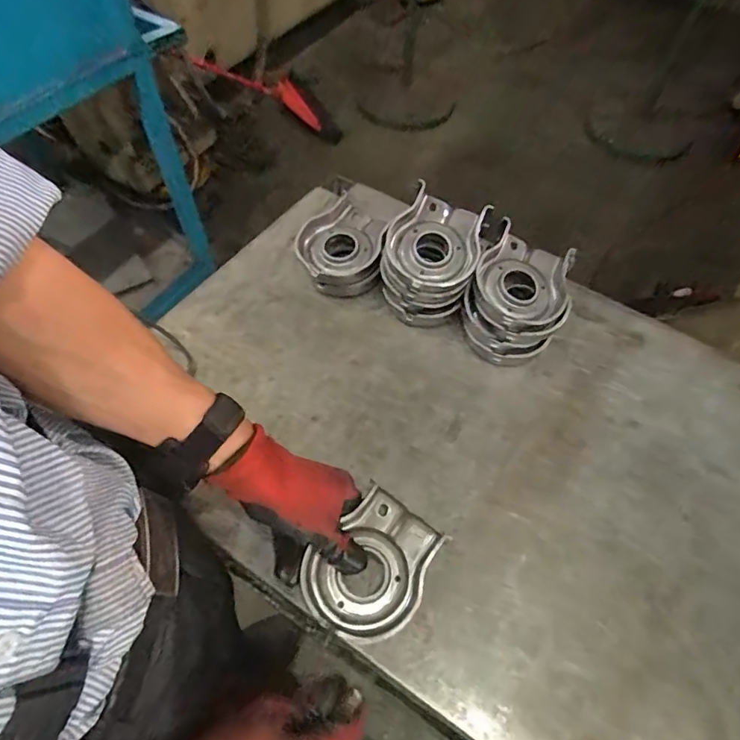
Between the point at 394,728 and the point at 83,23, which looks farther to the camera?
the point at 394,728

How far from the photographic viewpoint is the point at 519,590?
43.1cm

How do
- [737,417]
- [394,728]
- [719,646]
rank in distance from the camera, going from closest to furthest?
[719,646] → [737,417] → [394,728]

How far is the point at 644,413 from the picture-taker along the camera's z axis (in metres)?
0.546

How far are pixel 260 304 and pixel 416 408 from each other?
0.755ft

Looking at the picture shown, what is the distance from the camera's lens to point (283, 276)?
25.26 inches

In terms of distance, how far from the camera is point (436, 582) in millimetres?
433

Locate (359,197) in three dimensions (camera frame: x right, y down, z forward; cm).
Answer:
(-1.5, -24.4, 71.7)

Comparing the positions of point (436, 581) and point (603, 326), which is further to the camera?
point (603, 326)

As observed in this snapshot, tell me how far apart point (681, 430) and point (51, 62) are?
1.145 meters

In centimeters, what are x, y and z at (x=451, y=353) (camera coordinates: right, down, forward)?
(9.5, -1.8, 57.3)

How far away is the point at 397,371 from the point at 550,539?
0.235m

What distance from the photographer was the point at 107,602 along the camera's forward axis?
10.30 inches

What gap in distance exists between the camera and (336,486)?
409mm

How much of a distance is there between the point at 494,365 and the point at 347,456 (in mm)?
199

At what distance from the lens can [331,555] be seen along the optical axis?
1.359ft

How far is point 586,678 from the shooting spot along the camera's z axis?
1.293 ft

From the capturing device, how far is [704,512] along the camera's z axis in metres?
0.478

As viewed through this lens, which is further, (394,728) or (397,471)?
(394,728)

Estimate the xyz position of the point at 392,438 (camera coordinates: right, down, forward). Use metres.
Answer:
(0.023, 0.072, 0.517)

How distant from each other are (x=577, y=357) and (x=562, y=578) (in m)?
0.257

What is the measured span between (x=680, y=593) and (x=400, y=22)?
261.2cm

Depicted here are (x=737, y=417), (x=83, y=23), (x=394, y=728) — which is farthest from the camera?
(x=394, y=728)
